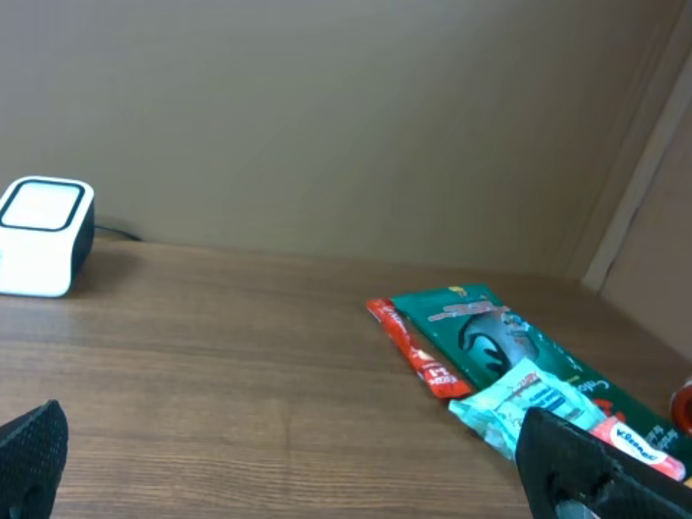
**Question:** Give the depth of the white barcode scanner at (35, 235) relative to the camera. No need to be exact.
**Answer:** 452 mm

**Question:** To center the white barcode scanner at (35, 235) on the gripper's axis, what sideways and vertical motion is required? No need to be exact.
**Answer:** left: 253 mm, down: 97 mm

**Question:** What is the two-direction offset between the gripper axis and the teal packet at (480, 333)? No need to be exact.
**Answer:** right: 197 mm, down: 207 mm

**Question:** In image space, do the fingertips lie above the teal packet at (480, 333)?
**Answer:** no

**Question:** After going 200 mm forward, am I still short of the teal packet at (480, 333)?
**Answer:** yes

